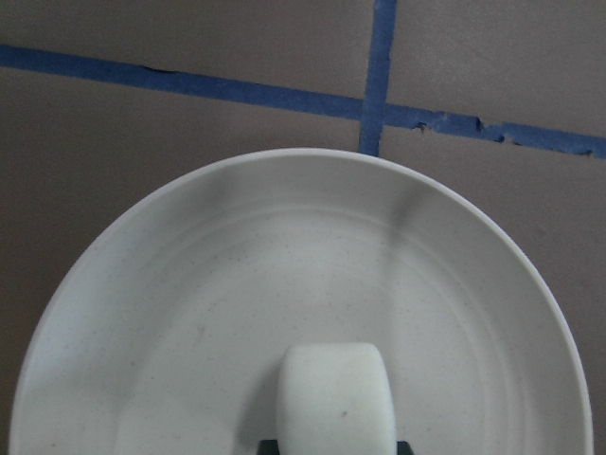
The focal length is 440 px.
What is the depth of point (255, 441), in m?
0.17
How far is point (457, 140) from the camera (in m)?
0.20
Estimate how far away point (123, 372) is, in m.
0.17
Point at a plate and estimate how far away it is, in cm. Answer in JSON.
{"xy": [266, 251], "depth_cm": 17.9}
